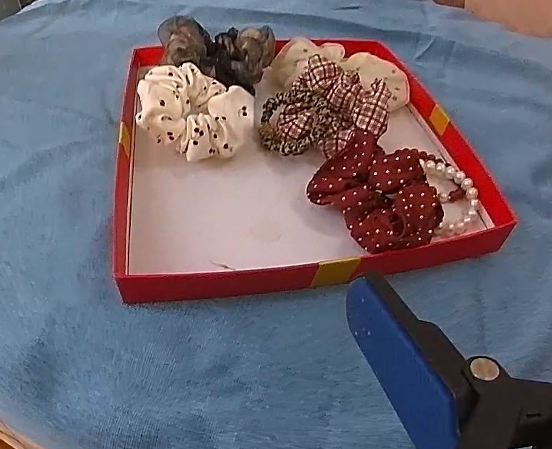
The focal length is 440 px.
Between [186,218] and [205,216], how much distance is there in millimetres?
13

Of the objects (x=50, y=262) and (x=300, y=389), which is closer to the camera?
(x=300, y=389)

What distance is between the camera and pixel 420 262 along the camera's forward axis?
27.0cm

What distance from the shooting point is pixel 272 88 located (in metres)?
0.391

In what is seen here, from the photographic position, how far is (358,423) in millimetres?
211

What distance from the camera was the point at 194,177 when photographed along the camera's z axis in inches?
12.21

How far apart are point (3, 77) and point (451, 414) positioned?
503mm

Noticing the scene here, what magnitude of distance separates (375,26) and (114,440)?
53.4 centimetres

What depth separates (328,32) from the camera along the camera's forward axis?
493 mm

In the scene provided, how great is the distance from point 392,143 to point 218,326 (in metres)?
0.211

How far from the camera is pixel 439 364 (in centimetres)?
8.4

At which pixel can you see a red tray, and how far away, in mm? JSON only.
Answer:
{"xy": [224, 285], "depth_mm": 240}

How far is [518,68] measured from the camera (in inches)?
18.17

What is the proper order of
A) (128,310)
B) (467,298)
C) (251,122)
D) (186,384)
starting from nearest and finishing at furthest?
1. (186,384)
2. (128,310)
3. (467,298)
4. (251,122)

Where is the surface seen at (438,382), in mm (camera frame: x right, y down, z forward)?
(34, 32, 79)

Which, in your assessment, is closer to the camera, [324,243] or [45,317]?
[45,317]

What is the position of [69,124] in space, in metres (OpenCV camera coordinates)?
(-0.179, -0.085, 0.342)

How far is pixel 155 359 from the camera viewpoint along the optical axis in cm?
22.6
